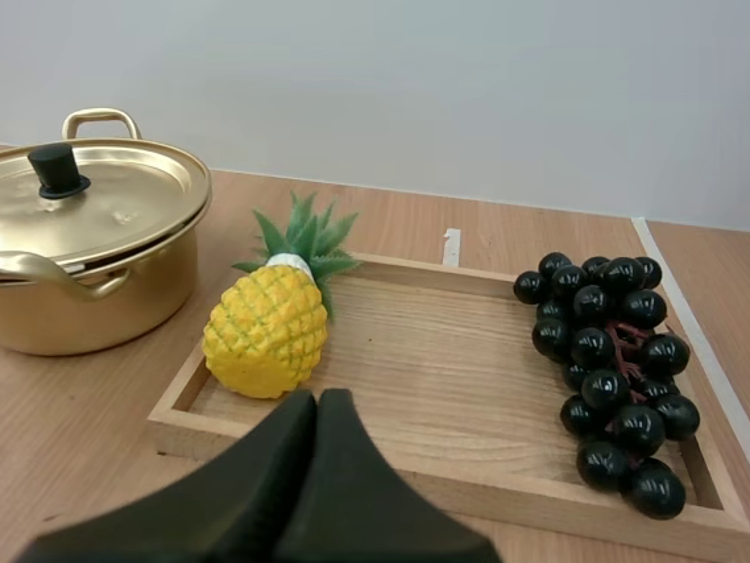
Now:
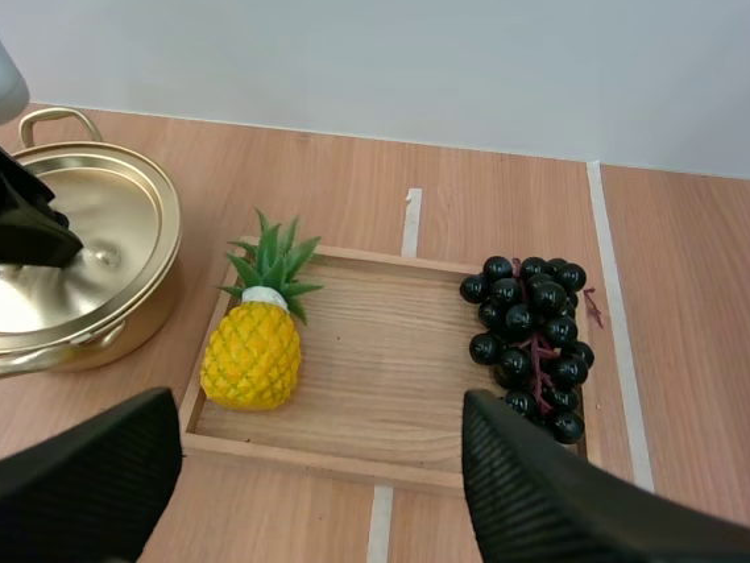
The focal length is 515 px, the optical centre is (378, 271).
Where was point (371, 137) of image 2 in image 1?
[406, 191]
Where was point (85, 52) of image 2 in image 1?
[142, 99]
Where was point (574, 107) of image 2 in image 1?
[614, 154]
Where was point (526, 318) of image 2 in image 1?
[599, 299]
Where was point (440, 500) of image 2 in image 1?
[506, 527]
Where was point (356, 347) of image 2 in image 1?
[391, 349]
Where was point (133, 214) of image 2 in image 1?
[160, 189]
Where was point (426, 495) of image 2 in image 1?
[485, 520]
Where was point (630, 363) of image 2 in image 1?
[729, 388]
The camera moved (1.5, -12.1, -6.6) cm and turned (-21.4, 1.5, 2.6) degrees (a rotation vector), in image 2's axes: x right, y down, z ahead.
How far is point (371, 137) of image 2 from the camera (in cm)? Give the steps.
Same point in image 1: (406, 191)
Lens distortion: small
Without the rotation = (406, 191) rotated by (21.4, -1.5, -2.6) degrees = (386, -30)
Disparity in y = -30 - 137 = -167 px
Pixels from centre = -30 - 271 = -301 px
Depth = (focal length · move down - pixels from centre · move ahead) / disparity = (515 · (-12.1) - (-301) · (-6.6)) / (-167) = (-6231.5 - 1986.6) / (-167) = -8218.1 / (-167) = 49.2 cm
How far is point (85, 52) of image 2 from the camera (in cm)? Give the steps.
Same point in image 1: (142, 99)
Lens distortion: small
Without the rotation = (142, 99) rotated by (21.4, -1.5, -2.6) degrees = (53, -148)
Disparity in y = -148 - 52 = -200 px
Pixels from centre = -148 - 271 = -419 px
Depth = (focal length · move down - pixels from centre · move ahead) / disparity = (515 · (-12.1) - (-419) · (-6.6)) / (-200) = (-6231.5 - 2765.4) / (-200) = -8996.9 / (-200) = 45.0 cm
